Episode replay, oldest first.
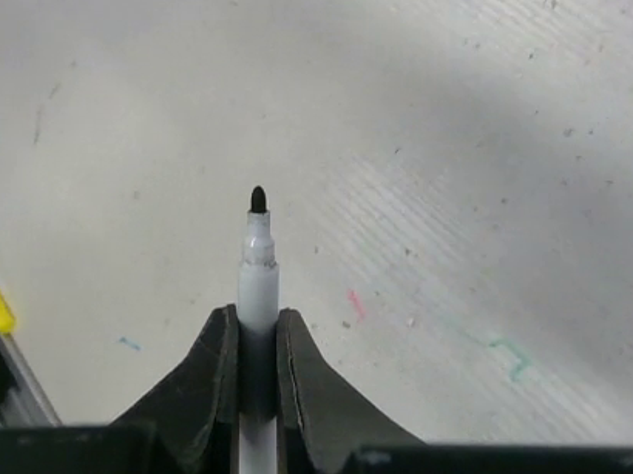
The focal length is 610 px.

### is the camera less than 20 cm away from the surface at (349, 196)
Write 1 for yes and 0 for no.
0

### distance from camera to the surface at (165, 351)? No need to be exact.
31 cm

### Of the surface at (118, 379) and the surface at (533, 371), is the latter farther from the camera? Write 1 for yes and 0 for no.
0

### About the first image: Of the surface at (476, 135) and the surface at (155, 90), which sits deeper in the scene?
The surface at (155, 90)

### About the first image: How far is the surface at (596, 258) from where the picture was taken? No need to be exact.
21 cm

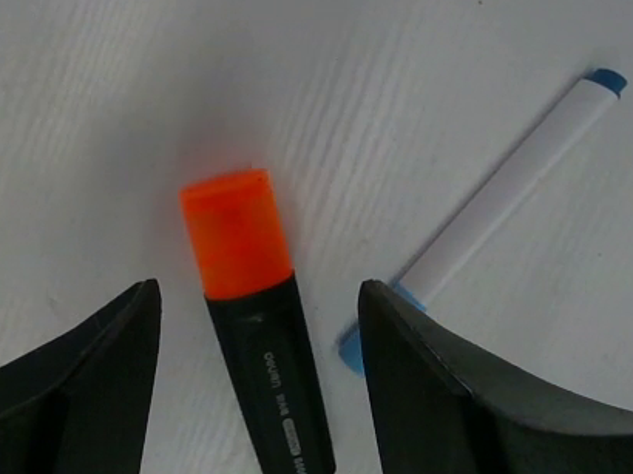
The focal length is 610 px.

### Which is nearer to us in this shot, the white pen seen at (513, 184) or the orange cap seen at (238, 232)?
The orange cap

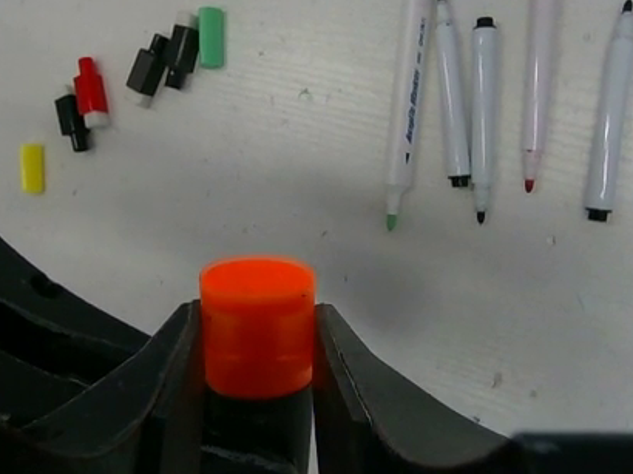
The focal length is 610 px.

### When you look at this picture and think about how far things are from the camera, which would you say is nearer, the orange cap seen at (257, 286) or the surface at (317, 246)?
The orange cap seen at (257, 286)

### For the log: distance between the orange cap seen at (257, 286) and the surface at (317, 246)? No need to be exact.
17 cm

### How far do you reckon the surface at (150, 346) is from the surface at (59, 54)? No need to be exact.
30 cm

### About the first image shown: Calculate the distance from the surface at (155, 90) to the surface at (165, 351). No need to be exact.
13 cm

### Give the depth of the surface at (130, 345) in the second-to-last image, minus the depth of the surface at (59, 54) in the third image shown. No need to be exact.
-24 cm

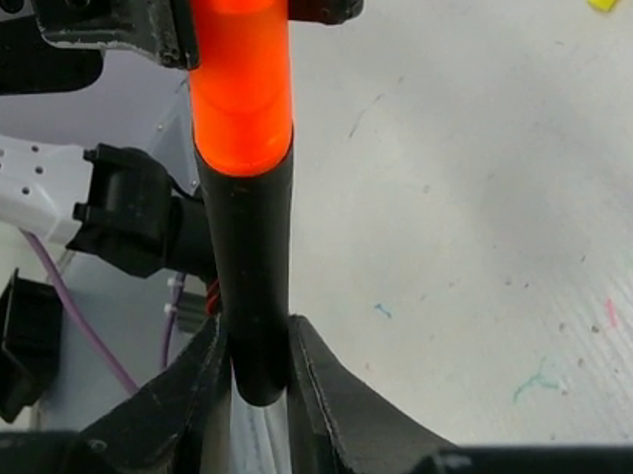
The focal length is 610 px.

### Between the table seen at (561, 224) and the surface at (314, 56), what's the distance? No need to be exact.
29 cm

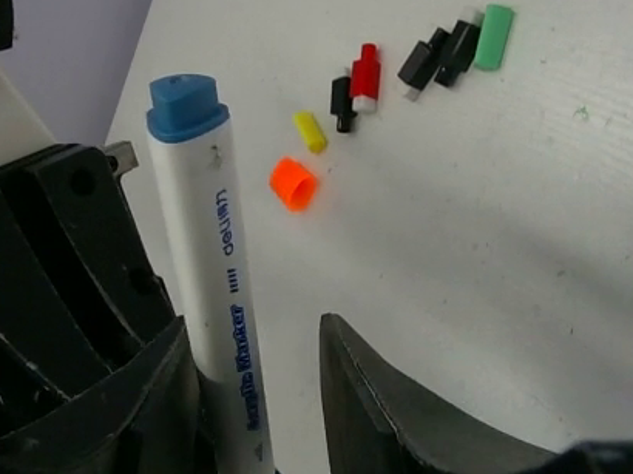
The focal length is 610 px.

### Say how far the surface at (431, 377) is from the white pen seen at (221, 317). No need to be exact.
22 cm

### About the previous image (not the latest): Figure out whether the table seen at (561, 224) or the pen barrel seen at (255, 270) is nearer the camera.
The pen barrel

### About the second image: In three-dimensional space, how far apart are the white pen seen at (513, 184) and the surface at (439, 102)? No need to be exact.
4 cm

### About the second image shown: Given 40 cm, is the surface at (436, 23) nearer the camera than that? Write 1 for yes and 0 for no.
1

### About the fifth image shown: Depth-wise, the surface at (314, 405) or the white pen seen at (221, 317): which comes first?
The white pen seen at (221, 317)

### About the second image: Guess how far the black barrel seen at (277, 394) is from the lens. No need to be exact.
18 cm

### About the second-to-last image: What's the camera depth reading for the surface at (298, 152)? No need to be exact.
51 cm

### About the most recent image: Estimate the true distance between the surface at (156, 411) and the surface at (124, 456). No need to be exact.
2 cm

